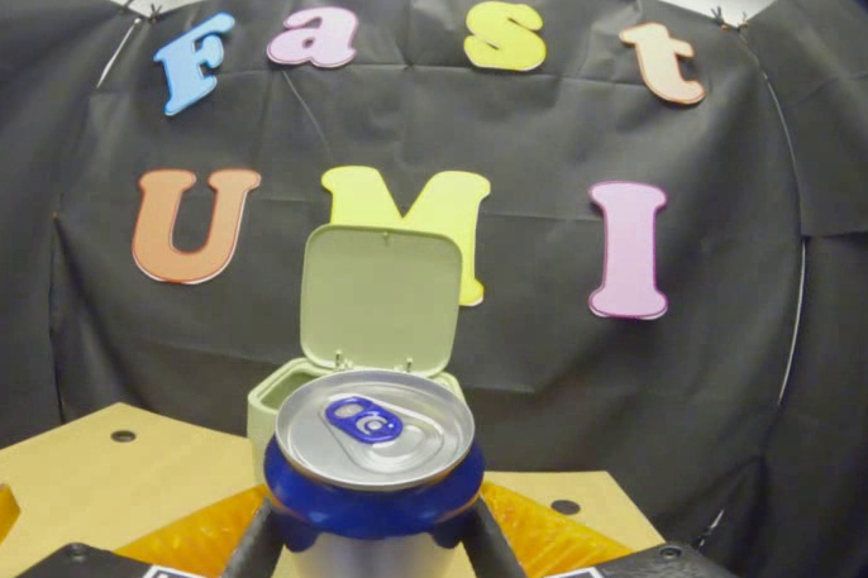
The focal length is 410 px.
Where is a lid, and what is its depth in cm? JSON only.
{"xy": [381, 278], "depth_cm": 48.9}
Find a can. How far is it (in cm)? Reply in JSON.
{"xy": [376, 462], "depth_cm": 9.5}
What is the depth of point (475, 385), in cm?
76.7
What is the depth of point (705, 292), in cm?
61.5
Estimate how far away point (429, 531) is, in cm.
9.1
